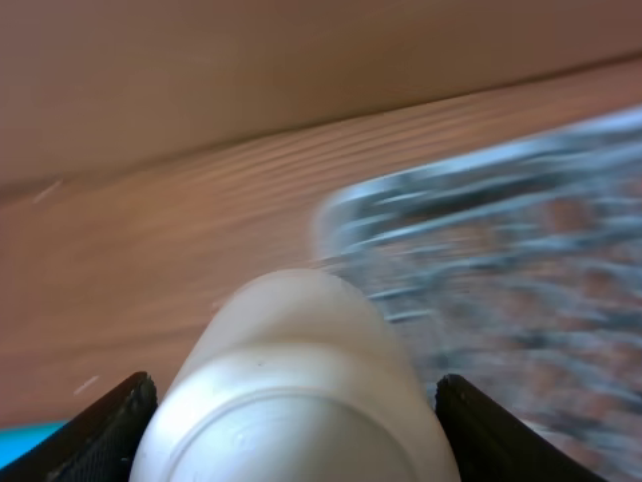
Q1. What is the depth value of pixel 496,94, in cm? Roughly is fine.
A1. 38 centimetres

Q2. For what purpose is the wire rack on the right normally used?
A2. A wire rack of this kind is normally used to hold items while allowing them to drain or dry.

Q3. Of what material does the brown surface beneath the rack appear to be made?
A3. Wood, or a wood-effect material

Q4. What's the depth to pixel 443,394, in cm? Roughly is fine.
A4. 9 centimetres

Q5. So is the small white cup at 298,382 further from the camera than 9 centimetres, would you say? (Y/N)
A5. N

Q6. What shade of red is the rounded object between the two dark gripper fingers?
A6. It is white, not red.

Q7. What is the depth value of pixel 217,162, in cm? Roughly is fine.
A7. 39 centimetres

